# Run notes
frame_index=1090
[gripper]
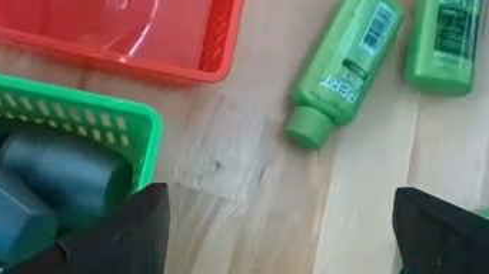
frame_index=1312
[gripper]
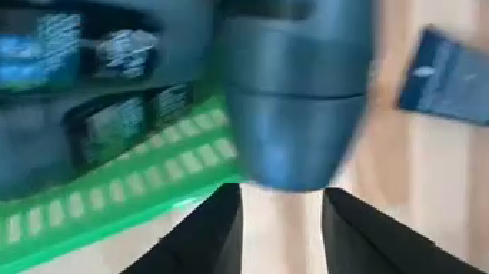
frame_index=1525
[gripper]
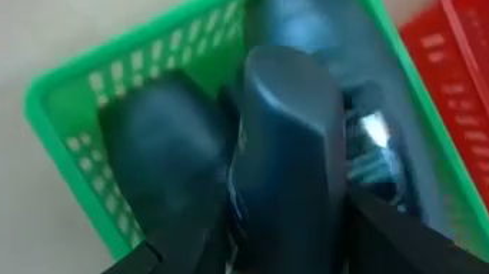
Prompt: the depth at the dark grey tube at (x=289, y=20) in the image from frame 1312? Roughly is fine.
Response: ~114 mm

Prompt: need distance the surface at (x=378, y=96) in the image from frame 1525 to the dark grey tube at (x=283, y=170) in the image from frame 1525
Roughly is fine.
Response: ~61 mm

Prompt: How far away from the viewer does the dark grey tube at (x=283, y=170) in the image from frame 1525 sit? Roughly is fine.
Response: ~84 mm

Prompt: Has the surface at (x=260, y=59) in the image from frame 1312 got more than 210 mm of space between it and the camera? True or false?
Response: false

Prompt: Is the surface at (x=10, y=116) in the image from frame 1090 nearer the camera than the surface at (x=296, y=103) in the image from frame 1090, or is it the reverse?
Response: the surface at (x=10, y=116) in the image from frame 1090

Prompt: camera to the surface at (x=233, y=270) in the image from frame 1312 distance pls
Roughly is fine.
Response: ~85 mm

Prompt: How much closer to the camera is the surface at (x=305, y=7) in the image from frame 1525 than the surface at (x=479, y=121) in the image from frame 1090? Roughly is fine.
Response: 142 mm

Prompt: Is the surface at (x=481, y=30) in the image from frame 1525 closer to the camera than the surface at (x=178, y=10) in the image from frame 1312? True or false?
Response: false

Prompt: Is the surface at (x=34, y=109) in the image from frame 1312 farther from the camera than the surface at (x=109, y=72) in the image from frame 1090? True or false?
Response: false

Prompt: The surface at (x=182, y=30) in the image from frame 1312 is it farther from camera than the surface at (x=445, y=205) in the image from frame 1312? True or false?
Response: false

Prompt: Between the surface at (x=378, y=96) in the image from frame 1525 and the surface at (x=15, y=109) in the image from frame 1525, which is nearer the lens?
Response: the surface at (x=378, y=96) in the image from frame 1525

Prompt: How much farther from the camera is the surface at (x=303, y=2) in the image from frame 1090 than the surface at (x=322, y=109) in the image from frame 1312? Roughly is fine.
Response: 156 mm

